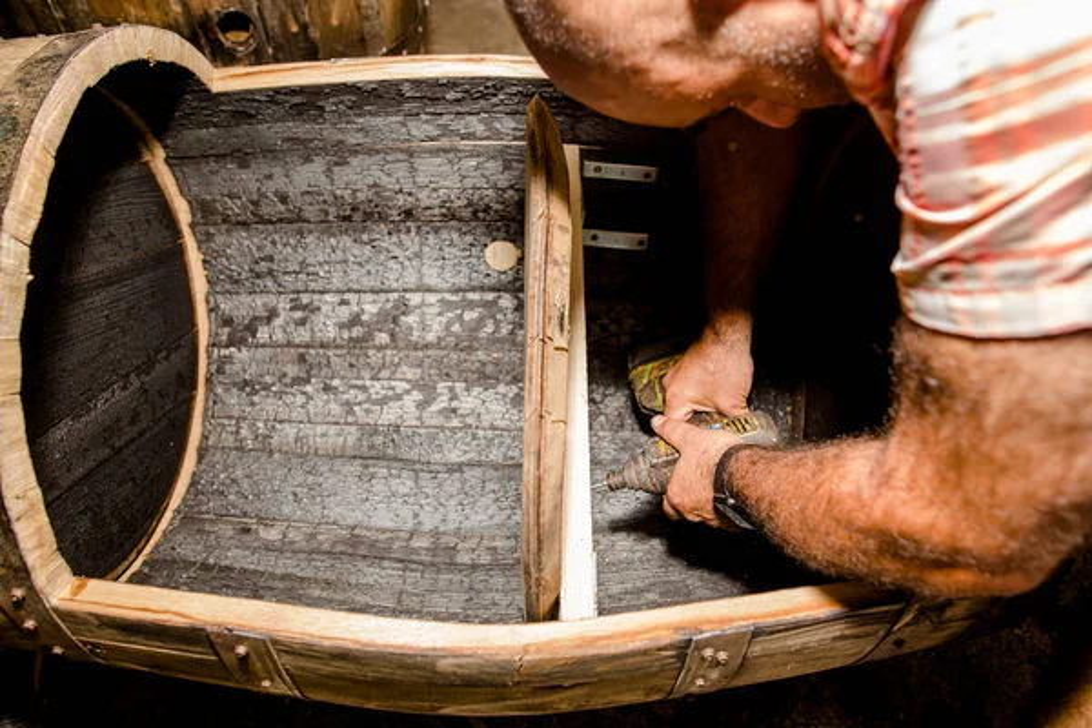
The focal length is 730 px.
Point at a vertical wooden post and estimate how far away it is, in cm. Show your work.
Pixel: (545, 363)
Opposite edges: (541, 617), (545, 104)
Size in pixels = sqrt((545 - 541)^2 + (617 - 104)^2) = 513 px
Physical size: about 54.0 cm
Distance from the camera = focal length * physical size / size in pixels = 730 * 54.0 / 513 = 76.8 cm
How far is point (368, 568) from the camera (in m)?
1.087
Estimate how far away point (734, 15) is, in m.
0.564
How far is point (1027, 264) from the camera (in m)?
0.480
